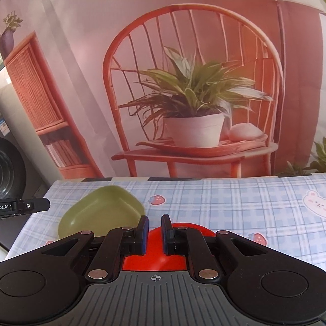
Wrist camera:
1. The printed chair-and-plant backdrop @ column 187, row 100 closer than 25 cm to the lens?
No.
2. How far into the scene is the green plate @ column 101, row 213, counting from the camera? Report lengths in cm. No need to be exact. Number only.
32
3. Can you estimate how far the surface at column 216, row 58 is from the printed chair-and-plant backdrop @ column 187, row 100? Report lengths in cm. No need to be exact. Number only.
12
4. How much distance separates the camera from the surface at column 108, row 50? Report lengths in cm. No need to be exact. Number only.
35
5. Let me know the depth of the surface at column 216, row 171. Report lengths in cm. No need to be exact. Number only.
50
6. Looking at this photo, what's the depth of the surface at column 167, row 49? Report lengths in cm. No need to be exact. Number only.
33
